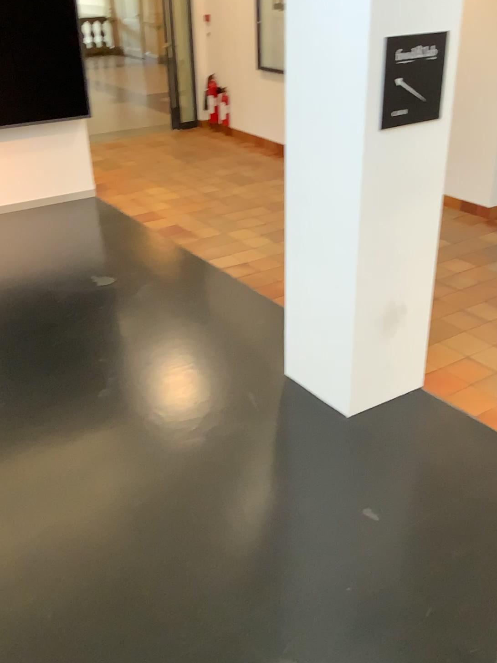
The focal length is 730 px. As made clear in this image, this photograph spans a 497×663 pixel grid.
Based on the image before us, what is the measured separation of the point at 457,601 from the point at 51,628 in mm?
1609

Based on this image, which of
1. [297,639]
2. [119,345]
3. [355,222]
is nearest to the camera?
[297,639]

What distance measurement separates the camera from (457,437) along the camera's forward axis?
390 centimetres

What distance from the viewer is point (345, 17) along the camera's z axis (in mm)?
3270

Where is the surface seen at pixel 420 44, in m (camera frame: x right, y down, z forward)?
(0.79, -1.33, 3.35)

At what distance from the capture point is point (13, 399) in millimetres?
4311

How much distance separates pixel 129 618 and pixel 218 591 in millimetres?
368

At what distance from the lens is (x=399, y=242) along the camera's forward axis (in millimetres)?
3775

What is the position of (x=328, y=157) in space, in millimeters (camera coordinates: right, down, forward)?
(400, -877, 3653)

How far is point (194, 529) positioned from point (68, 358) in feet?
6.00

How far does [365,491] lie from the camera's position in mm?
3516

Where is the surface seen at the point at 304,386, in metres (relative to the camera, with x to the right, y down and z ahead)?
(0.33, 0.33, 4.36)

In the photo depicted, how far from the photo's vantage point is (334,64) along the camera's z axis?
3.43 meters

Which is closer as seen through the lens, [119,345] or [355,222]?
[355,222]

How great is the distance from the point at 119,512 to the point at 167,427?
0.72 meters

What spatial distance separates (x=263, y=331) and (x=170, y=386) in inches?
34.0

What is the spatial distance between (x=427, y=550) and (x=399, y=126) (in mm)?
1959

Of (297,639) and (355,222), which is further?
(355,222)

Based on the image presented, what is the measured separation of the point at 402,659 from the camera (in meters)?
2.66

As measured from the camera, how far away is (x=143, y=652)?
2728 millimetres

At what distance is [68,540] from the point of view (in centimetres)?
327

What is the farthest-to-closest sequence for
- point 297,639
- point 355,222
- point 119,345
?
point 119,345
point 355,222
point 297,639
